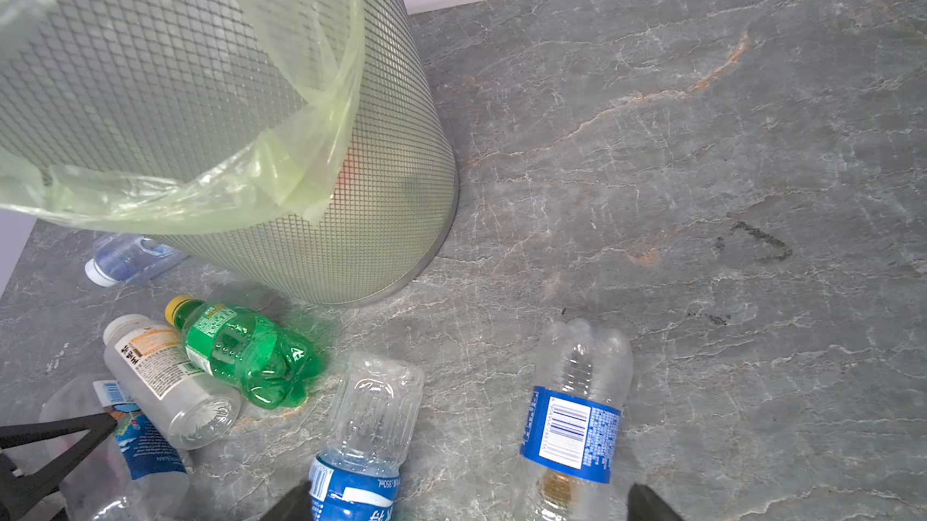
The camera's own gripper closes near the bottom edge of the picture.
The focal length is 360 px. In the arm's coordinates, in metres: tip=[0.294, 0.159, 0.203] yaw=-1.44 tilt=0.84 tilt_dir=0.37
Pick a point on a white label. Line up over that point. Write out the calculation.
White label: pixel (152, 350)
Where the gripper would land: (524, 467)
Gap right in the image: about -0.324 m
Gap up in the image: about 0.088 m
Image right, in the arm's axes = (cos(yaw), sin(yaw)) = (cos(-1.44), sin(-1.44)) = (0.130, -0.991)
Image up, in the arm's axes = (-sin(yaw), cos(yaw)) = (0.991, 0.130)
Move = gap right * image right + gap up * image up = -0.324 * (0.130, -0.991) + 0.088 * (0.991, 0.130) = (0.045, 0.333) m
Goal = tip + move = (0.294, 0.159) + (0.045, 0.333) = (0.339, 0.492) m
Length of the move = sqrt(0.045^2 + 0.333^2) = 0.336 m
Lined up before the move (within 0.02 m)? 0.336 >= 0.02, so no
